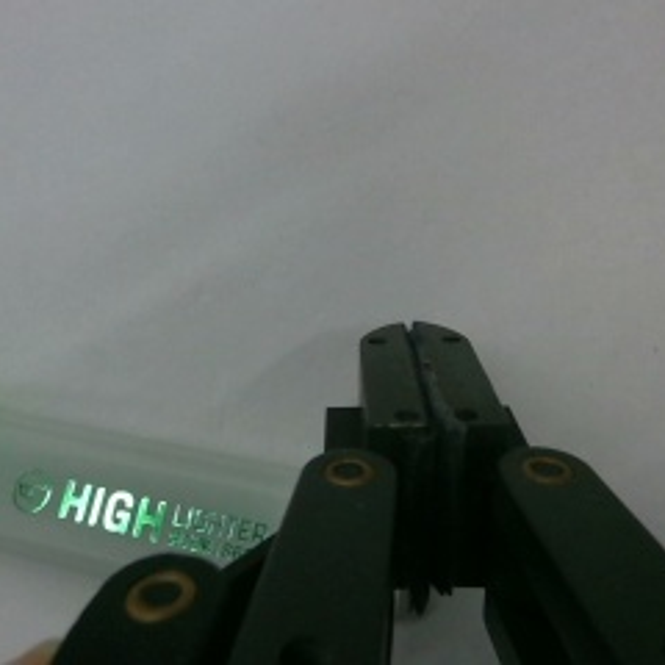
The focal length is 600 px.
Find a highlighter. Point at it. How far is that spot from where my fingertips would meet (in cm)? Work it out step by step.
Where the fingertips would meet: pixel (411, 372), depth ≈ 11.4 cm
Highlighter: pixel (81, 497), depth ≈ 11.5 cm
Ahead = object depth − fingertip depth = 11.5 − 11.4 = 0.1 cm
Right of the fingertips ≈ -6.3 cm
Down from the fingertips ≈ 2.4 cm
Straight-line distance = √(ahead² + right² + down²) = √(0.1² + (-6.3)² + 2.4²) = 6.7 cm
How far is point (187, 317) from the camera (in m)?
0.128
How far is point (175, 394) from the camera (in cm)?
12.4
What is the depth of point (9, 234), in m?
0.139
